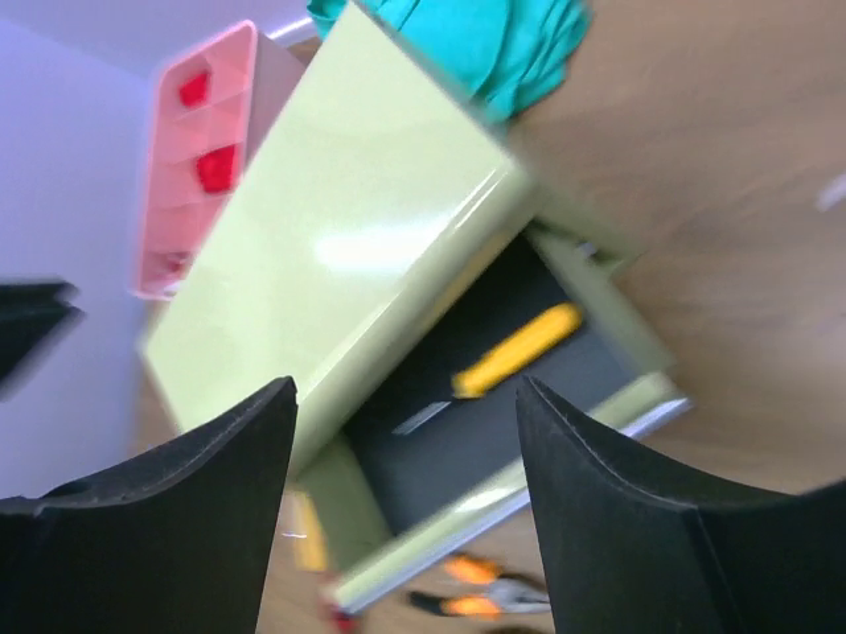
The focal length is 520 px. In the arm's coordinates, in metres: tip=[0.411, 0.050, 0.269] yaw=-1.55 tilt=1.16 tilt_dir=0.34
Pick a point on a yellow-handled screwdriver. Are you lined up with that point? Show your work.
Yellow-handled screwdriver: at (559, 320)
Spot straight below the gripper: (599, 397)
Gap right in the image: about -0.014 m
Gap up in the image: about 0.042 m
Image right, in the arm's axes = (cos(yaw), sin(yaw)) = (cos(-1.55), sin(-1.55)) = (0.021, -1.000)
Image up, in the arm's axes = (-sin(yaw), cos(yaw)) = (1.000, 0.021)
Move = gap right * image right + gap up * image up = -0.014 * (0.021, -1.000) + 0.042 * (1.000, 0.021) = (0.042, 0.015) m
Target = tip + move = (0.411, 0.050) + (0.042, 0.015) = (0.453, 0.065) m
Distance to move = sqrt(0.042^2 + 0.015^2) = 0.045 m
Lined up (within 0.02 m)? 0.045 >= 0.02, so no
